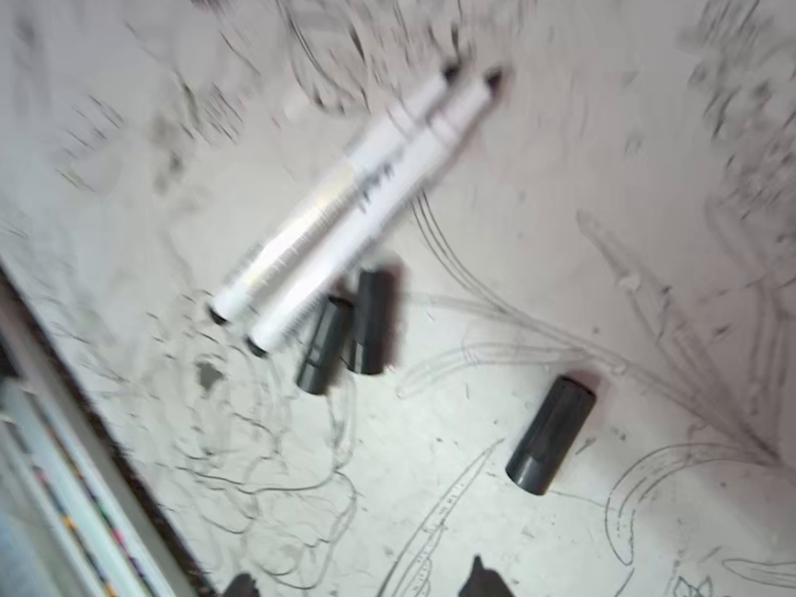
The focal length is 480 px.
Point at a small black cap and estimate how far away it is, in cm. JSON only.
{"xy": [367, 355], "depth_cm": 16.9}
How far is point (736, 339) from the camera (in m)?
0.13
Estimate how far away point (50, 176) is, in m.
0.25
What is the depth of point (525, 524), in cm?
16.4
